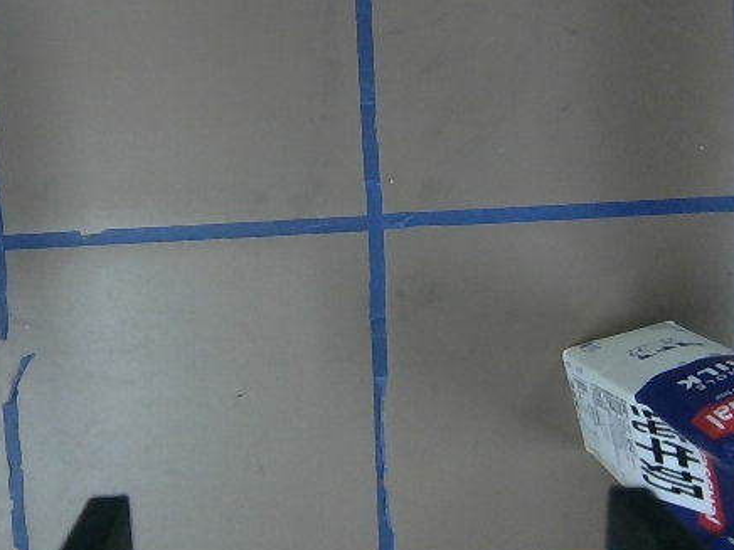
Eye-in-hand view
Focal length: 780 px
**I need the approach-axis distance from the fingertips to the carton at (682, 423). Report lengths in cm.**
19.8 cm

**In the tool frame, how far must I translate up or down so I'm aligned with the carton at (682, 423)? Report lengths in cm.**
5.6 cm down

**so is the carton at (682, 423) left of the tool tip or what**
no

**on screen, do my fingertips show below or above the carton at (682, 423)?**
below

